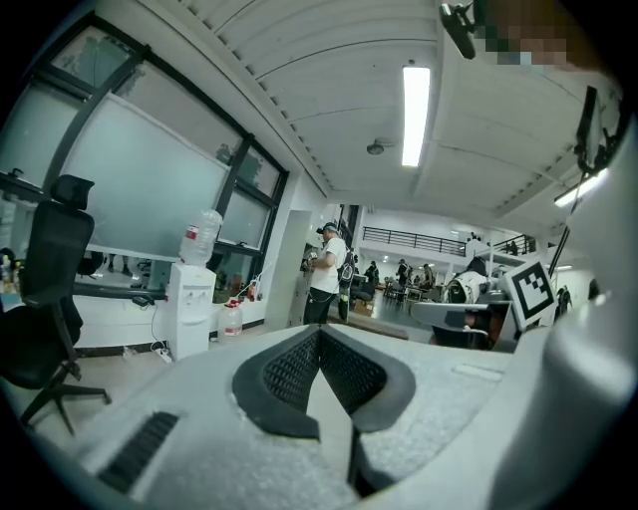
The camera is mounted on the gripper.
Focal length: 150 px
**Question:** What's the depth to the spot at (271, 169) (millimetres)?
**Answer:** Around 2326 millimetres

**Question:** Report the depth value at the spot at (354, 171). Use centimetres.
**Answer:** Around 265.9 centimetres

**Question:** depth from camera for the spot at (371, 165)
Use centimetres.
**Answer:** Around 234.3 centimetres

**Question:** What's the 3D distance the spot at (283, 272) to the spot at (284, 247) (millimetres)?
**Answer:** Around 384 millimetres

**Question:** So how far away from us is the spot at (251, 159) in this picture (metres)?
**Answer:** Around 1.919 metres

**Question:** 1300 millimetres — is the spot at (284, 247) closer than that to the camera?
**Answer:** Nope

